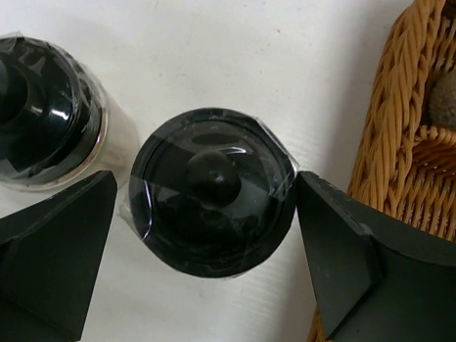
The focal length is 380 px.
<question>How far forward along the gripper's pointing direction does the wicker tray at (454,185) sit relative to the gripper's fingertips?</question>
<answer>That'd be 4.7 centimeters.</answer>
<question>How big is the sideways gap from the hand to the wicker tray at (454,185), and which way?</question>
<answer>Looks like 15.6 centimeters right.</answer>
